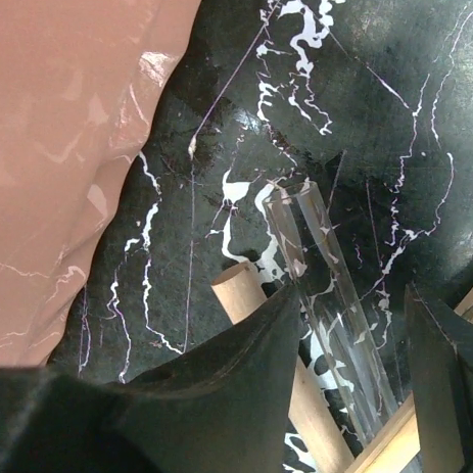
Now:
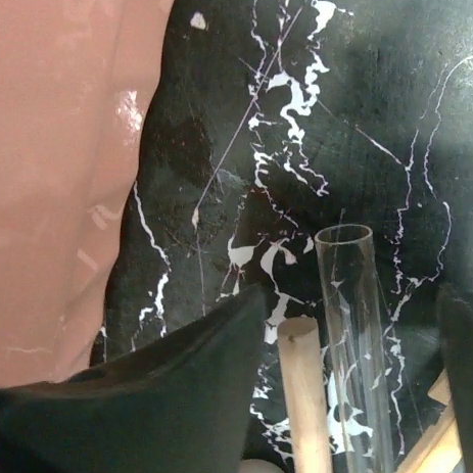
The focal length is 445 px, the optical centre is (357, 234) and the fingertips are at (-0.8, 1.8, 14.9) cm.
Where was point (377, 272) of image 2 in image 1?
[373, 224]
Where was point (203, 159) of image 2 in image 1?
[206, 85]
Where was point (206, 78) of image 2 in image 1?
out of view
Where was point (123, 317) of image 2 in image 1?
[108, 246]
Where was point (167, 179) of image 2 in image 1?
[166, 103]
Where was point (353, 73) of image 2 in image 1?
[370, 6]
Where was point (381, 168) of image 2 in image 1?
[388, 111]
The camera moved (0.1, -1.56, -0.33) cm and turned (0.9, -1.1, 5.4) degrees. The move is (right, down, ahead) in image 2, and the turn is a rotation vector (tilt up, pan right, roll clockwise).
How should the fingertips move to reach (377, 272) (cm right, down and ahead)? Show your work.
Same point in image 1: (373, 224)
Lens distortion: small
Corrected for the turn = (373, 224) rotated by (-0.9, 1.1, -5.4) degrees = (381, 229)
Shift in y = 229 − 272 = -43 px
Pixels from centre = 229 − 234 = -5 px
Depth = (focal length × move down − pixels from centre × move ahead) ÷ shift = (445 × (-1.56) − (-5) × (-0.33)) ÷ (-43) = (-694.2 − 1.65) ÷ (-43) = -695.85 ÷ (-43) = 16.2 cm
Right of the camera = (x − centre x) × depth ÷ focal length = (377 − 357) × 16.2 ÷ 445 = 0.7 cm
Down from the camera = (y − centre y) × depth ÷ focal length = (272 − 234) × 16.2 ÷ 445 = 1.4 cm
Offset = (right, down, depth) − fingertips = (0.7, 1.4, 16.2) − (-0.8, 1.8, 14.9) = (1.5, -0.4, 1.3) cm
Between the fingers? maybe
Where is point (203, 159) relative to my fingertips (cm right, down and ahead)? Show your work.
Same point in image 1: (206, 85)
Lens distortion: small
Corrected for the turn = (206, 85) rotated by (-0.9, 1.1, -5.4) degrees = (203, 108)
Shift in y = 108 − 159 = -51 px
Pixels from centre = 108 − 234 = -126 px
Depth = (focal length × move down − pixels from centre × move ahead) ÷ shift = (445 × (-1.56) − (-126) × (-0.33)) ÷ (-51) = (-694.2 − 41.58) ÷ (-51) = -735.78 ÷ (-51) = 14.4 cm
Right of the camera = (x − centre x) × depth ÷ focal length = (203 − 357) × 14.4 ÷ 445 = -5.0 cm
Down from the camera = (y − centre y) × depth ÷ focal length = (159 − 234) × 14.4 ÷ 445 = -2.4 cm
Offset = (right, down, depth) − fingertips = (-5.0, -2.4, 14.4) − (-0.8, 1.8, 14.9) = (-4.2, -4.2, -0.5) cm
Between the fingers? no
